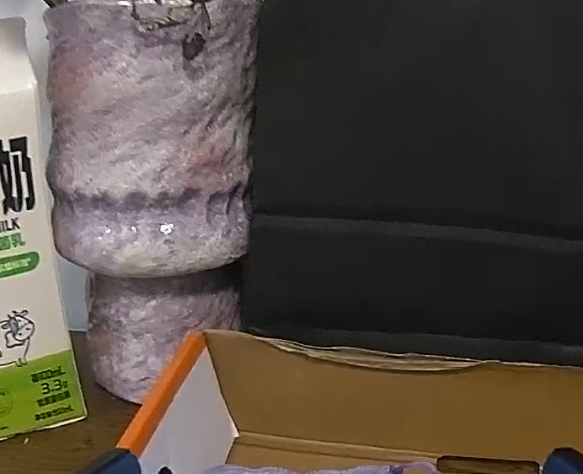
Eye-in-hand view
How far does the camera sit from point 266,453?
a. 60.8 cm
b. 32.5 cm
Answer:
b. 32.5 cm
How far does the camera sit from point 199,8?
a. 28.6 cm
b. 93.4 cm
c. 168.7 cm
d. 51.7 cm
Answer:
a. 28.6 cm
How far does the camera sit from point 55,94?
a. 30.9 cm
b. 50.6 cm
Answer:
a. 30.9 cm
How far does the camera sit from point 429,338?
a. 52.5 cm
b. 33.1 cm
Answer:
b. 33.1 cm
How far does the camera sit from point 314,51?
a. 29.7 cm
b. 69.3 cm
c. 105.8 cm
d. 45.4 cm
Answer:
a. 29.7 cm
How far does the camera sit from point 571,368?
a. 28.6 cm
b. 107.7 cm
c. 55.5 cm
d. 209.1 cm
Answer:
a. 28.6 cm
